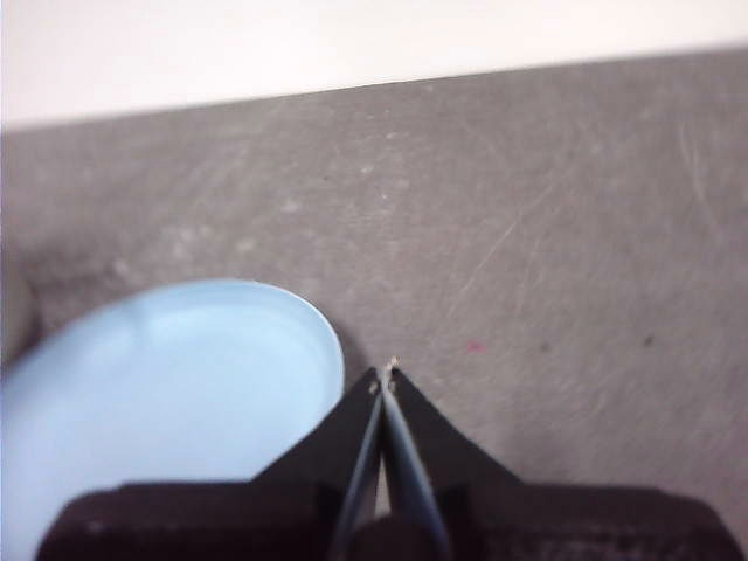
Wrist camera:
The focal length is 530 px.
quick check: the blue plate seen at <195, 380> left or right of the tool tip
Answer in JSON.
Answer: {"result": "left"}
